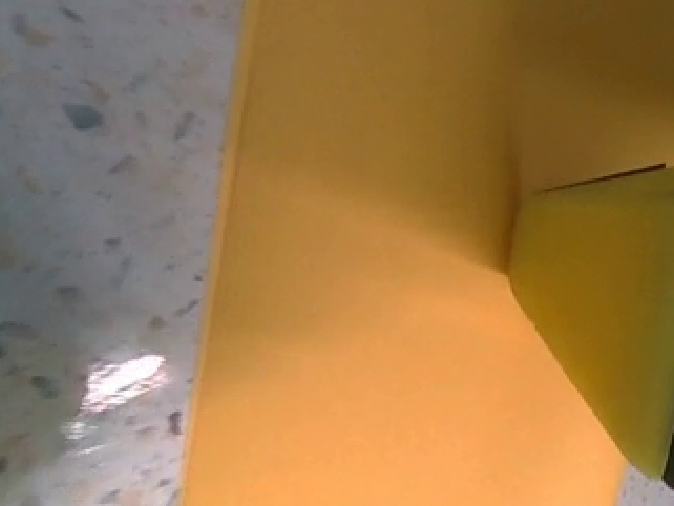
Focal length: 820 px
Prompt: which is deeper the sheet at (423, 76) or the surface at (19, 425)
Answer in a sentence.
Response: The sheet at (423, 76) is more distant.

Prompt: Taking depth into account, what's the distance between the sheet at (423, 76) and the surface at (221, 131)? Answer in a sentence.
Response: That's roughly 3.7 centimetres.

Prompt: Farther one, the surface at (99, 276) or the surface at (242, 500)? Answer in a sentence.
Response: The surface at (242, 500) sits farther back.

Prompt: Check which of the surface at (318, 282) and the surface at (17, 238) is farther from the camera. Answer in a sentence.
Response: The surface at (318, 282) is further.

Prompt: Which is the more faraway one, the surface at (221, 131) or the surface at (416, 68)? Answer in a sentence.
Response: The farther one is the surface at (416, 68).

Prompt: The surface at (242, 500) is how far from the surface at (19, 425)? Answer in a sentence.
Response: That's roughly 3.9 centimetres.

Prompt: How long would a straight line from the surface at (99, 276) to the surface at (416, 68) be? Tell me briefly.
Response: Best guess: 5.7 centimetres.

